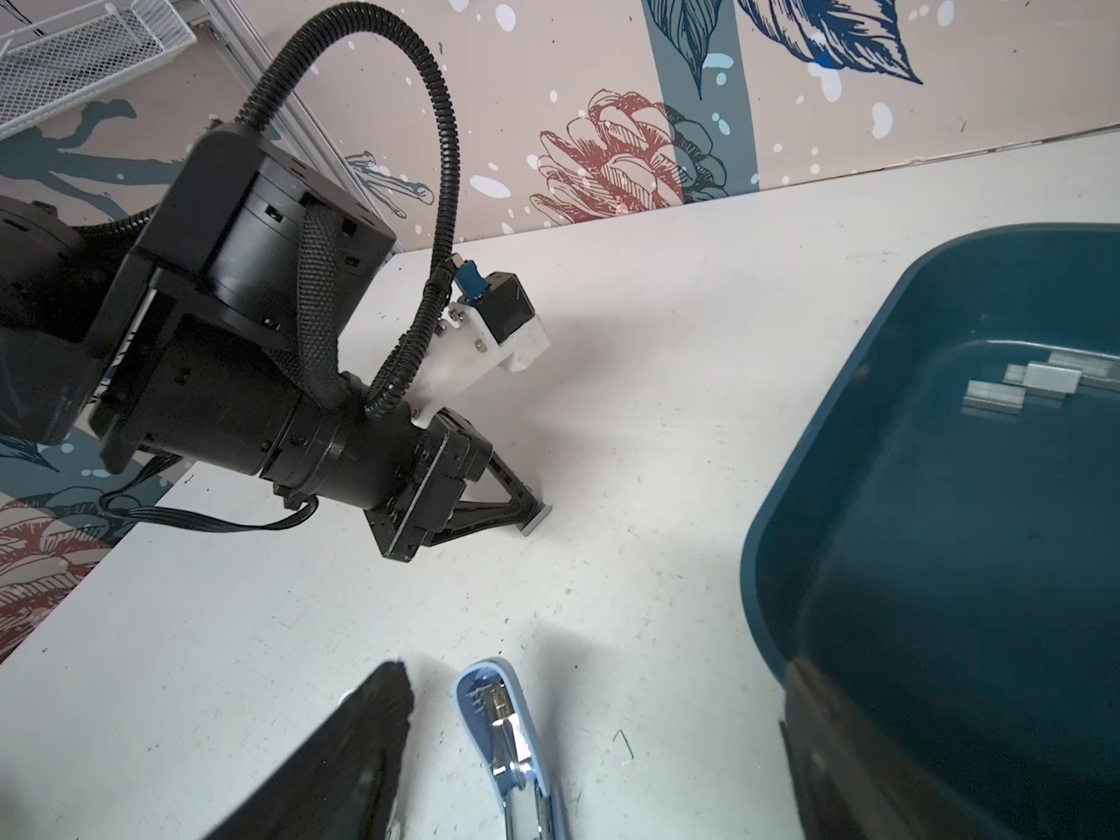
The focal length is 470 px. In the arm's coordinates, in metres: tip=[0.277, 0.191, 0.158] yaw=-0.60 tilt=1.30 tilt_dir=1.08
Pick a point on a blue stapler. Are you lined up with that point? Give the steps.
Blue stapler: at (500, 733)
Spot straight below the gripper: (729, 811)
Offset right in the image: about -0.092 m
Offset up in the image: about 0.028 m
Image right, in the arm's axes = (cos(yaw), sin(yaw)) = (cos(-0.60), sin(-0.60)) = (0.825, -0.565)
Image up, in the arm's axes = (-sin(yaw), cos(yaw)) = (0.565, 0.825)
Move = offset right * image right + offset up * image up = -0.092 * (0.825, -0.565) + 0.028 * (0.565, 0.825) = (-0.060, 0.075) m
Goal = tip + move = (0.277, 0.191) + (-0.060, 0.075) = (0.217, 0.266) m
Distance to move = sqrt((-0.060)^2 + 0.075^2) = 0.096 m
Lined up (within 0.02 m)? 0.096 >= 0.02, so no
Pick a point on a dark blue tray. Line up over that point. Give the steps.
Dark blue tray: at (871, 450)
Spot straight below the gripper: (729, 811)
Offset right in the image: about 0.106 m
Offset up in the image: about 0.132 m
Image right, in the arm's axes = (cos(yaw), sin(yaw)) = (cos(-0.60), sin(-0.60)) = (0.825, -0.565)
Image up, in the arm's axes = (-sin(yaw), cos(yaw)) = (0.565, 0.825)
Move = offset right * image right + offset up * image up = 0.106 * (0.825, -0.565) + 0.132 * (0.565, 0.825) = (0.162, 0.049) m
Goal = tip + move = (0.277, 0.191) + (0.162, 0.049) = (0.439, 0.240) m
Distance to move = sqrt(0.162^2 + 0.049^2) = 0.169 m
Lined up before moving (within 0.02 m)? 0.169 >= 0.02, so no
